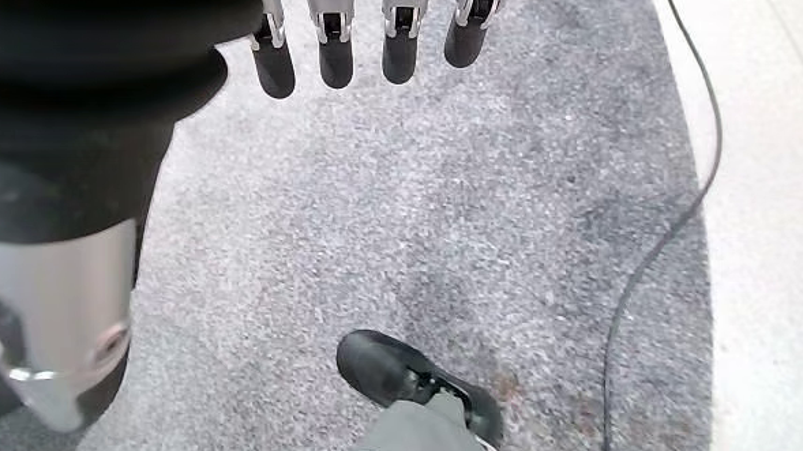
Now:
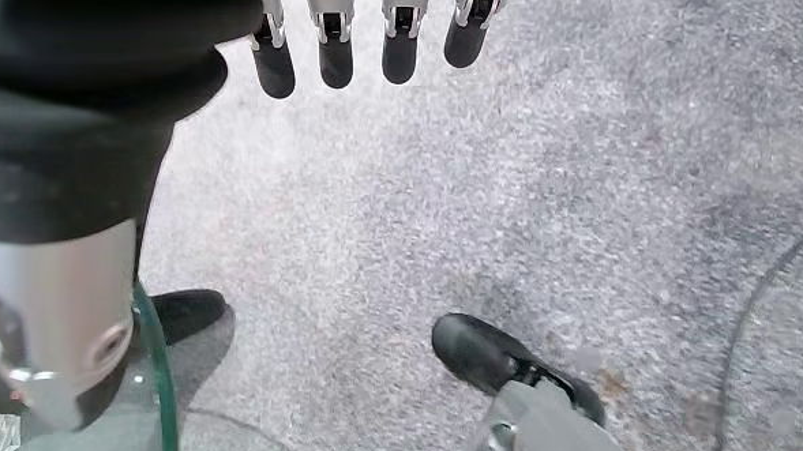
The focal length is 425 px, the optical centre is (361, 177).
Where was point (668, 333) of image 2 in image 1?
[555, 333]
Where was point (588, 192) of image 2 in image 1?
[481, 201]
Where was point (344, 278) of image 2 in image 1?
[246, 302]
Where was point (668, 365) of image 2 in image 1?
[556, 365]
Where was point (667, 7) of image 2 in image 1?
[546, 28]
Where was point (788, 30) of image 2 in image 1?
[647, 50]
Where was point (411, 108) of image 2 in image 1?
[316, 121]
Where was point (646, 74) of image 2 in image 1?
[529, 89]
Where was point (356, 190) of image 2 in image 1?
[260, 206]
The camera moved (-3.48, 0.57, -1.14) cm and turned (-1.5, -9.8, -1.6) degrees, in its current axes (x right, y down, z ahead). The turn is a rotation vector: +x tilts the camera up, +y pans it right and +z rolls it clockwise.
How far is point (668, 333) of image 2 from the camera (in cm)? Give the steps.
Same point in image 1: (555, 333)
Lens distortion: small
Corrected for the turn = (555, 333) rotated by (1.5, 9.8, 1.6) degrees = (644, 342)
Shift in x = 644 - 668 = -24 px
Pixels from centre = 644 - 361 = 283 px
Depth = (focal length · move right - pixels from centre · move ahead) / shift = (425 · (-3.48) - 283 · (-1.14)) / (-24) = (-1479 - (-322.62)) / (-24) = -1156.38 / (-24) = 48.2 cm
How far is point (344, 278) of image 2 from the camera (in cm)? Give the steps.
Same point in image 1: (246, 302)
Lens distortion: small
Corrected for the turn = (246, 302) rotated by (1.5, 9.8, 1.6) degrees = (319, 284)
Shift in x = 319 - 344 = -25 px
Pixels from centre = 319 - 361 = -42 px
Depth = (focal length · move right - pixels from centre · move ahead) / shift = (425 · (-3.48) - (-42) · (-1.14)) / (-25) = (-1479 - 47.88) / (-25) = -1526.88 / (-25) = 61.1 cm
